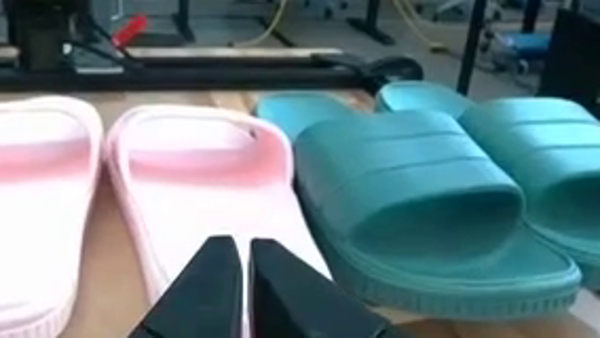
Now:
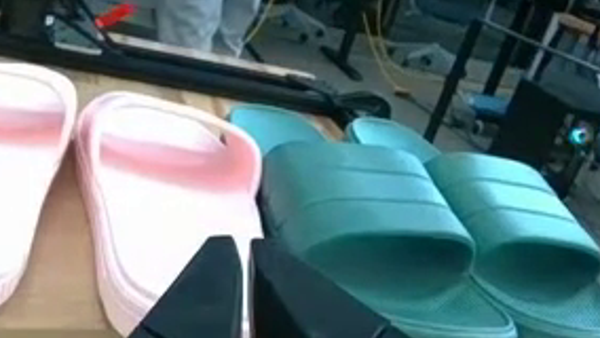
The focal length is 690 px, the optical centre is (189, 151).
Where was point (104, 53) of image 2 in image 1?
[126, 70]
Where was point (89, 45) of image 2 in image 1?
[110, 65]
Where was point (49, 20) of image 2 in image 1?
[67, 48]
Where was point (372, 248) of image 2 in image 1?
[417, 214]
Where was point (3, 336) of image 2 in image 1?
out of view
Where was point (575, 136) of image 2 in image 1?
out of view
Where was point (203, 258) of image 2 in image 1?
on the gripper
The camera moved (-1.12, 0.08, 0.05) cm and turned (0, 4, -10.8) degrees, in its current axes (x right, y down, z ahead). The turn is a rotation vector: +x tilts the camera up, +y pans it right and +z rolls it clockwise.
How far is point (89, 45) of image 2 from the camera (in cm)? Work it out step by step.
Match in image 1: (110, 65)
Lens distortion: small
Corrected for the turn = (110, 65) rotated by (0, -4, 10.8) degrees = (79, 46)
Shift in x = 79 - 89 = -10 px
Pixels from centre = 79 - 189 = -110 px
Depth = (focal length · move right - pixels from centre · move ahead) / shift = (690 · (-1.12) - (-110) · 0.05) / (-10) = (-772.8 - (-5.5)) / (-10) = -767.3 / (-10) = 76.7 cm
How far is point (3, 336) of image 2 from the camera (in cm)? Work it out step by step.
Match in image 1: out of view, so can't triangulate
Estimated depth ≈ 28.0 cm
